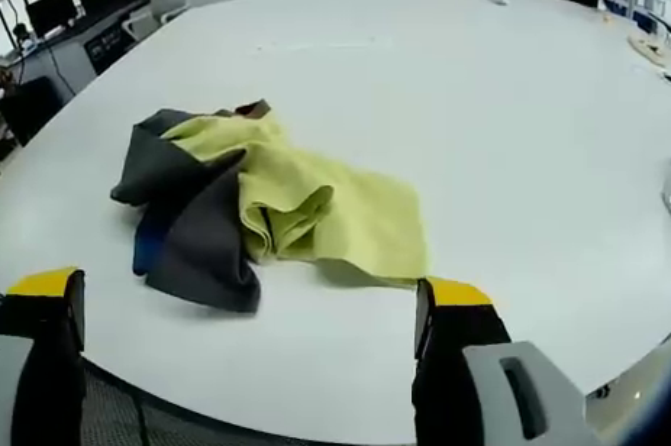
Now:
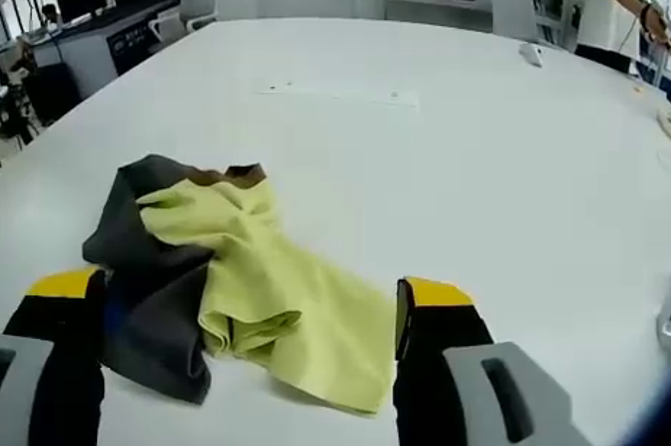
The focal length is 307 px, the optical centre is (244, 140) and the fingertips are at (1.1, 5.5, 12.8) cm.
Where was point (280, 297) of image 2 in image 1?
[311, 182]
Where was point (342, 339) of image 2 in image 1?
[374, 223]
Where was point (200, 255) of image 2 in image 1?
[230, 157]
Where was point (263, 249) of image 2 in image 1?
[285, 150]
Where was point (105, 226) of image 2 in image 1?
[131, 169]
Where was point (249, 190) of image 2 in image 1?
[259, 120]
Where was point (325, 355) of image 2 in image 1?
[363, 233]
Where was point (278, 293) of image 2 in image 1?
[309, 179]
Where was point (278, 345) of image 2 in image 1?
[317, 230]
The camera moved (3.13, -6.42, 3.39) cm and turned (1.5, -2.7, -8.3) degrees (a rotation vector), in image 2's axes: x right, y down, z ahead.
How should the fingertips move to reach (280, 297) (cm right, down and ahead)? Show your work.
Match in image 1: (311, 182)
Lens distortion: too large to triangulate
Estimated depth ≈ 18.8 cm
Right of the camera ≈ 2.5 cm
Down from the camera ≈ 10.7 cm
Offset = (right, down, depth) − fingertips = (2.5, 10.7, 18.8) − (1.1, 5.5, 12.8) = (1.4, 5.2, 6.0) cm
Between the fingers? no
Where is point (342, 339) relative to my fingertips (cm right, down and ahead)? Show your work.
Match in image 1: (374, 223)
Lens distortion: too large to triangulate
Estimated depth ≈ 19.5 cm
Right of the camera ≈ 7.7 cm
Down from the camera ≈ 15.6 cm
Offset = (right, down, depth) − fingertips = (7.7, 15.6, 19.5) − (1.1, 5.5, 12.8) = (6.6, 10.1, 6.7) cm
Between the fingers? no
